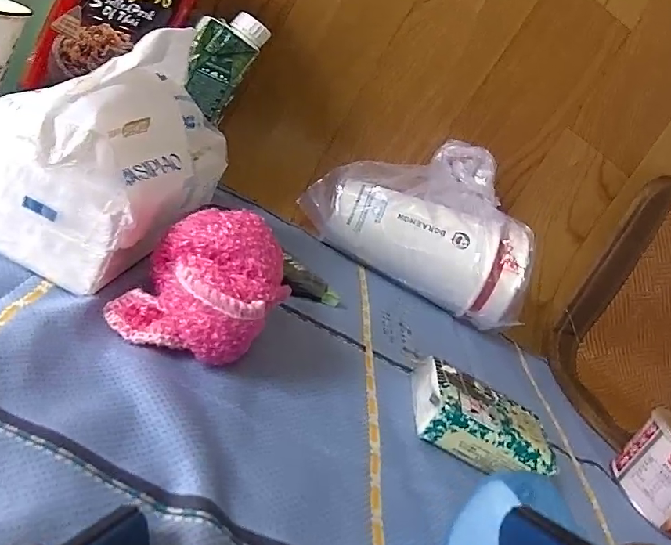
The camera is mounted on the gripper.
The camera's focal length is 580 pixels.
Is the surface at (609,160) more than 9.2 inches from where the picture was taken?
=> Yes.
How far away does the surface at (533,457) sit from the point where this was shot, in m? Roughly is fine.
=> The depth is 0.26 metres.
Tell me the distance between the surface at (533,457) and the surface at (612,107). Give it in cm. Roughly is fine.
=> 38 centimetres
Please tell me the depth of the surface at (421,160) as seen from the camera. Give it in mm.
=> That's 511 millimetres.
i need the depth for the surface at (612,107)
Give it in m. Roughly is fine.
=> Somewhere near 0.49 metres.
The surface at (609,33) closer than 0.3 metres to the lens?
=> No.
